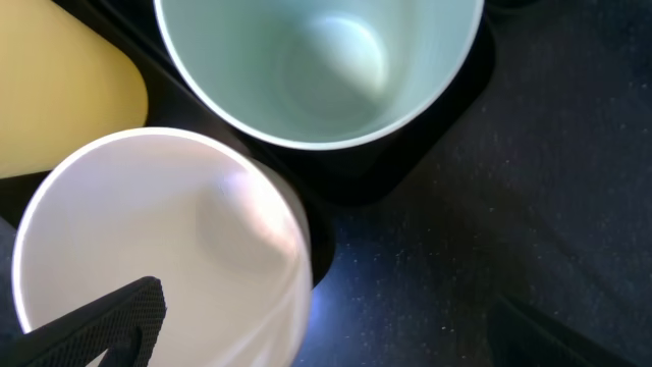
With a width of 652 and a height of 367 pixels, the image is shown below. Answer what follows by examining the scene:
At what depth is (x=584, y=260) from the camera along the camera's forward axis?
0.162 m

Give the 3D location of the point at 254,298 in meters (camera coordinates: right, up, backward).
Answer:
(-0.032, -0.051, -0.153)

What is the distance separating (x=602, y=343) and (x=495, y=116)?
0.411ft

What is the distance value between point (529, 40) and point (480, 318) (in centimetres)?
13.5

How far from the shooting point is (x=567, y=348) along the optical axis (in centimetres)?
6.7

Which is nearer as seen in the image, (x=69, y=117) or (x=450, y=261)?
(x=69, y=117)

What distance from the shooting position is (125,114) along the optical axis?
139 mm

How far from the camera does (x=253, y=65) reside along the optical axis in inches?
4.89

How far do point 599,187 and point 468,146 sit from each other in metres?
0.066

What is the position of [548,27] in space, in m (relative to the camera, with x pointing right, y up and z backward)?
(0.102, 0.073, -0.151)

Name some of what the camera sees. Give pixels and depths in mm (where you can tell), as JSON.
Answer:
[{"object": "pale green cup", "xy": [317, 71], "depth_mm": 154}, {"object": "cream cup", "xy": [154, 245]}]

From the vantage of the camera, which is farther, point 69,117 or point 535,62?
point 535,62

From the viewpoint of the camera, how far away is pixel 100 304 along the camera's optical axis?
0.077 meters

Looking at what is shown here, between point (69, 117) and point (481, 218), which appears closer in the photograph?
point (69, 117)

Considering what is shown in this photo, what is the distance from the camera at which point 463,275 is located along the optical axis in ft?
0.539

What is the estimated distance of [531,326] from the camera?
77mm

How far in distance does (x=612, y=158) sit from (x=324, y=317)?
0.519 feet

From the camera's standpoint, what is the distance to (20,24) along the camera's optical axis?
0.273 ft
